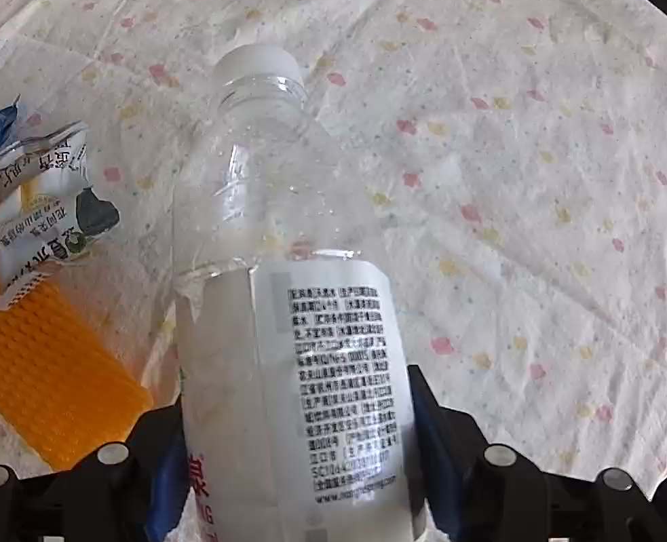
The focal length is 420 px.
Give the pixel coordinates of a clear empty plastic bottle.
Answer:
(290, 357)

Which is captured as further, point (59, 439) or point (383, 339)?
point (59, 439)

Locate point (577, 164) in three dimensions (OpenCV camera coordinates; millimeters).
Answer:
(129, -55, 187)

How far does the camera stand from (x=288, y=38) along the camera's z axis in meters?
0.19

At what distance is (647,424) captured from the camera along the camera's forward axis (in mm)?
168

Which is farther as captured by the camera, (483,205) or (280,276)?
(483,205)

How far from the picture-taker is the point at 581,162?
18.8cm

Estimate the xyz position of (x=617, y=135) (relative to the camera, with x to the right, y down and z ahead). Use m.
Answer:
(0.167, -0.078, 0.192)

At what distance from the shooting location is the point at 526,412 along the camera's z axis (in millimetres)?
167

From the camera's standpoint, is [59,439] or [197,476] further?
[59,439]

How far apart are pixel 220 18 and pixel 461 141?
141mm

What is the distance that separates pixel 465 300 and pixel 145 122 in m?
0.17

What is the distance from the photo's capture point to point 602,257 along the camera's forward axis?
18.0 cm

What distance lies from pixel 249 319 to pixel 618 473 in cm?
8.8

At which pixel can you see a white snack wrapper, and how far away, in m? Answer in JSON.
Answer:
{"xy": [52, 207], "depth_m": 0.132}

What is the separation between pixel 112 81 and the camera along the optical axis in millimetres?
180

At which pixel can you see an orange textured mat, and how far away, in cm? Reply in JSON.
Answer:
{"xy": [32, 363], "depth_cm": 13.3}

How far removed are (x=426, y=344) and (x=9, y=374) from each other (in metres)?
0.18

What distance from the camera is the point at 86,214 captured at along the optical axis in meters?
0.14

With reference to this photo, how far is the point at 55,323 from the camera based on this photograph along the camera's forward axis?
14.1 cm
